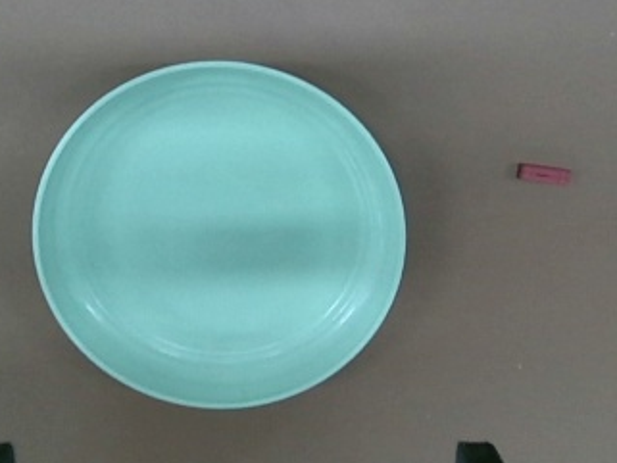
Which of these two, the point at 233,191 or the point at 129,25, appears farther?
the point at 233,191

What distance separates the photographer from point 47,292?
39.3cm

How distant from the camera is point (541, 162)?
41.8 centimetres

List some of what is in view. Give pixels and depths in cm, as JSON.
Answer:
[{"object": "green plate", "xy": [218, 233], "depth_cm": 41.4}]

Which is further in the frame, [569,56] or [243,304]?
[243,304]

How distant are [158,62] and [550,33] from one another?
208 millimetres

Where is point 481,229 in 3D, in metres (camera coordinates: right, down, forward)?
(0.098, -0.002, 0.429)

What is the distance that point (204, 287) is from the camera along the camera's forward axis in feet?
1.392

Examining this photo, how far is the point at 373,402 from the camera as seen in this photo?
1.519 feet

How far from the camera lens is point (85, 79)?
1.261 feet

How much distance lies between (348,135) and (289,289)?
0.097m

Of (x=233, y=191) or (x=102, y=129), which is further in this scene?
(x=233, y=191)

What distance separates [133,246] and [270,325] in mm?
90

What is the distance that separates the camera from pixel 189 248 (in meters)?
0.416

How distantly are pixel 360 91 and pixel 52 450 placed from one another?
285mm

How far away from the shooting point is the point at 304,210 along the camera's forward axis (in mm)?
412

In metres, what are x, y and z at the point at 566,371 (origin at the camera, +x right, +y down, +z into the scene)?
(0.156, 0.085, 0.465)

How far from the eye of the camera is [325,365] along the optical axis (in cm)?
42.5
